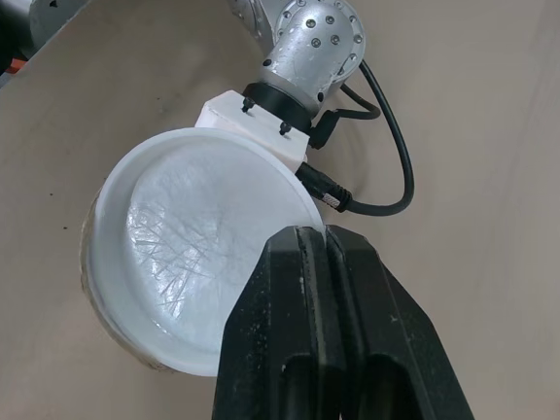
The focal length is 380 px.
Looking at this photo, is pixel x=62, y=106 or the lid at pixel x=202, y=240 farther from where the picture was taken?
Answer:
pixel x=62, y=106
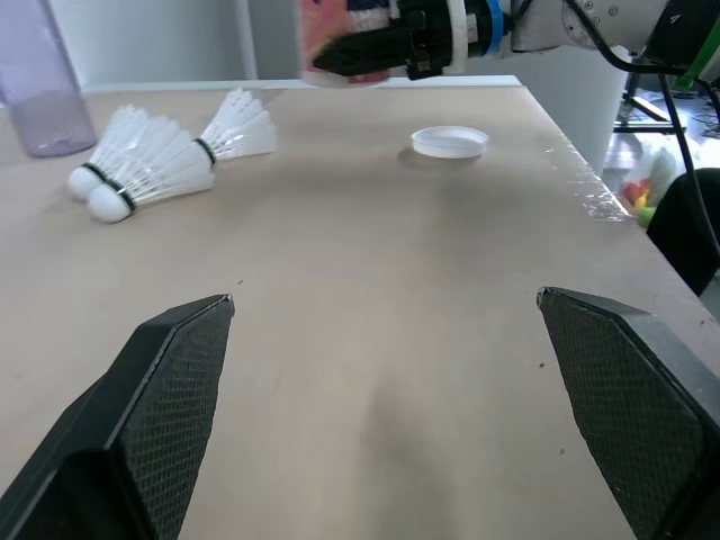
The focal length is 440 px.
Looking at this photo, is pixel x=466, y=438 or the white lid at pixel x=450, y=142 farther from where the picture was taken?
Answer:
the white lid at pixel x=450, y=142
